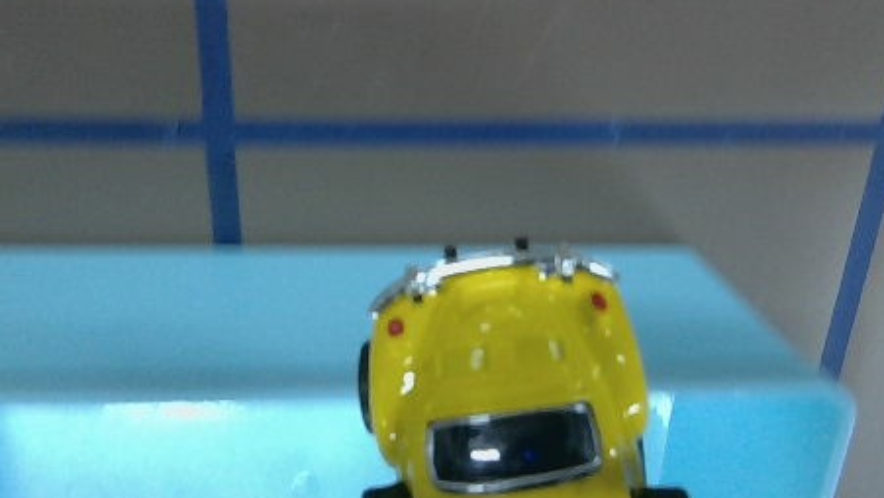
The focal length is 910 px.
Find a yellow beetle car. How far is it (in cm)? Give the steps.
Location: (500, 369)
Endpoints: (401, 473), (642, 459)
Size in pixels = sqrt((642 - 401)^2 + (473 - 459)^2) = 241 px
Actual size: about 3.9 cm
Distance = focal length * actual size / size in pixels = 910 * 3.9 / 241 = 14.7 cm
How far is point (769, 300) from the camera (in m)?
0.358
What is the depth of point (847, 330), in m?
0.368
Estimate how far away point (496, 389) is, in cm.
14.4
